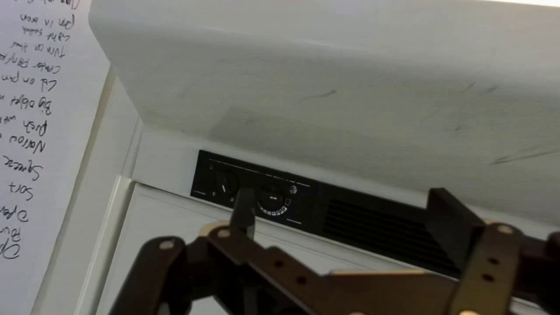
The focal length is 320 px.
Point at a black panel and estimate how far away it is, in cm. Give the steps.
Position in the image: (313, 197)
Edge pixels: (321, 237), (337, 186)
Apparent size = √((337 - 321)² + (237 - 186)²) = 53 px
Actual size ≈ 5.0 cm
Depth = focal length × actual size / apparent size = 320 × 5.0 / 53 = 30.2 cm
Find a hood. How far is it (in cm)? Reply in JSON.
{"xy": [328, 96], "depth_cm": 20.0}
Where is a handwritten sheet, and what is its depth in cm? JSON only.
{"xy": [26, 131], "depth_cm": 41.2}
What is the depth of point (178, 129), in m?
0.336
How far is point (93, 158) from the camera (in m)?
0.388
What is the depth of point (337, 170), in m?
0.295
